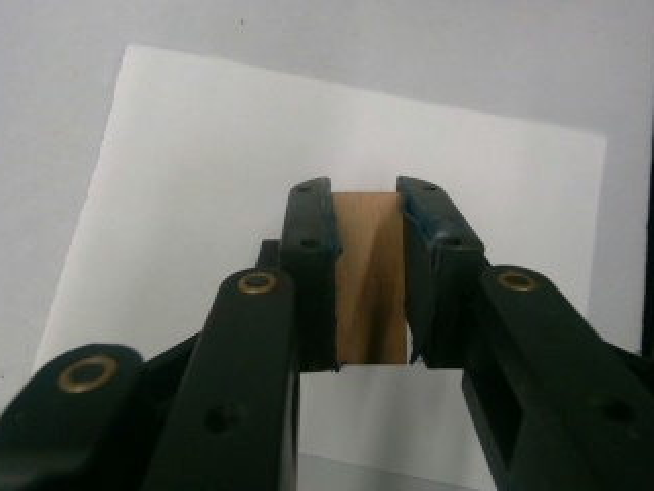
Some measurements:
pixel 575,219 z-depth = 5.0 in
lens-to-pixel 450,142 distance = 5.2 in
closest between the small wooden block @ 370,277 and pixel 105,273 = the small wooden block @ 370,277
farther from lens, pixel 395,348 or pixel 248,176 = pixel 248,176
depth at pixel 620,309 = 4.8 in
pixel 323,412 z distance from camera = 4.7 in
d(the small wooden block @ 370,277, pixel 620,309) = 3.0 in
